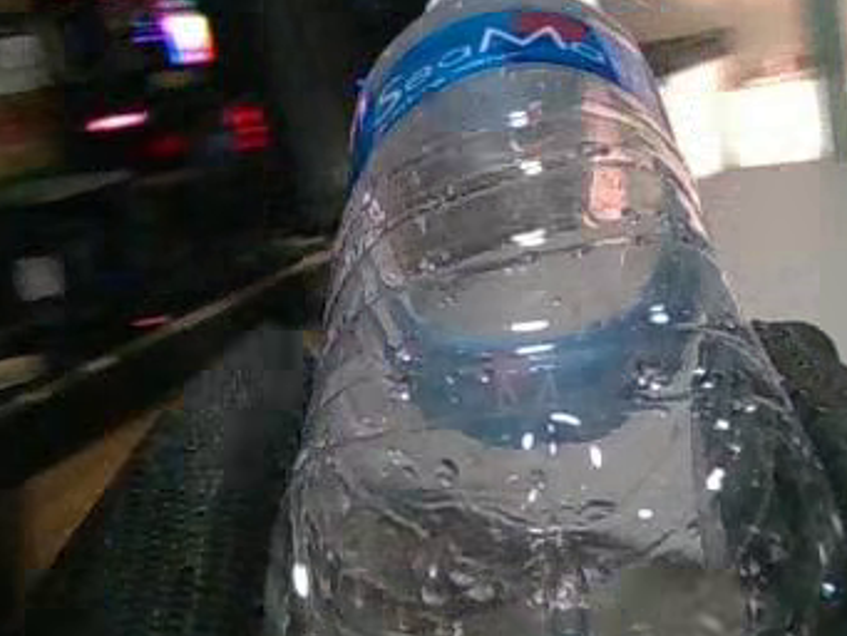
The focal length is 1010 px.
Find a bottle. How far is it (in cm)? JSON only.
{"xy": [557, 590], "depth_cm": 7.1}
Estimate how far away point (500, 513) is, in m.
0.07
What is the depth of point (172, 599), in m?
0.06
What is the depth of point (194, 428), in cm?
7.7
